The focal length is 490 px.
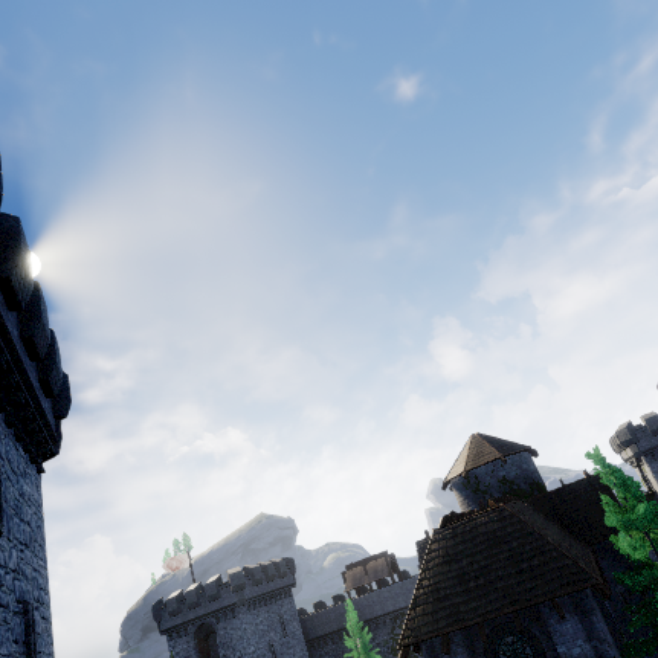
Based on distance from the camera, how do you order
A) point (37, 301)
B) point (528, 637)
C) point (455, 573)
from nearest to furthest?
1. point (37, 301)
2. point (528, 637)
3. point (455, 573)

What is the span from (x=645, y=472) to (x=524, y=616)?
4230 cm

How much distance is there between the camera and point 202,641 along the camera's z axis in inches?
1942

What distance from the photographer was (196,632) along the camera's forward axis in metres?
49.5

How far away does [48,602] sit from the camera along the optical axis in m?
14.4

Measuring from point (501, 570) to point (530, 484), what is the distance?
1319 centimetres

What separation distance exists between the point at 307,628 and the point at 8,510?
186 ft

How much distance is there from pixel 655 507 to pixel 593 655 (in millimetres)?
5793

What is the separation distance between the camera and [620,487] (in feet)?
56.8

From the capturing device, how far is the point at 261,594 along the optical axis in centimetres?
5053

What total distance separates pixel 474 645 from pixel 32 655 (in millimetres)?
12838

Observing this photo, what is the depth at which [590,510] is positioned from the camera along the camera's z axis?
25.4m

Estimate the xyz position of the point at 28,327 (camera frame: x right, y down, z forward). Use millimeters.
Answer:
(-7818, 41, 13654)

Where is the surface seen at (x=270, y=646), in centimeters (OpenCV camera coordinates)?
(-565, 3246, 4843)

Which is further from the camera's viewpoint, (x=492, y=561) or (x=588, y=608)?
(x=492, y=561)

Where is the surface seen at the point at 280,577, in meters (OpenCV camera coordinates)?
(-5.22, 28.28, 54.12)

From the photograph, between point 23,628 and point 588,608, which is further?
point 588,608

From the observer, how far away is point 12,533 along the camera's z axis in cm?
1161

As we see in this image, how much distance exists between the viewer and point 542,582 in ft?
49.2

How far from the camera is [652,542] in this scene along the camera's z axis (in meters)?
16.5

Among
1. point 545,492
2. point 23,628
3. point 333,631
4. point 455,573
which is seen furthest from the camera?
point 333,631

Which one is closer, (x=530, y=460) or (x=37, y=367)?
(x=37, y=367)

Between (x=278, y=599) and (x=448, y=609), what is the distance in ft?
143
